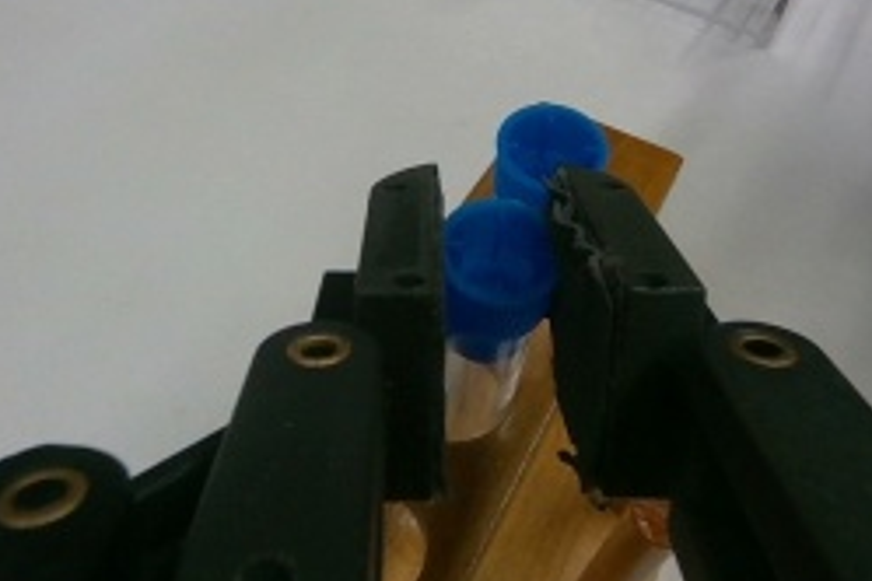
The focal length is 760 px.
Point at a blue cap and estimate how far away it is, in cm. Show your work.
Pixel: (551, 138)
Endpoints: (495, 184), (587, 120)
Span in pixels = sqrt((587 - 495)^2 + (184 - 120)^2) = 112 px
Actual span: about 1.5 cm
Depth = focal length * actual span / span in pixels = 760 * 1.5 / 112 = 10.2 cm
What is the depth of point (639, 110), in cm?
30.8
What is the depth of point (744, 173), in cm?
28.6
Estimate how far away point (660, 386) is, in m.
0.071
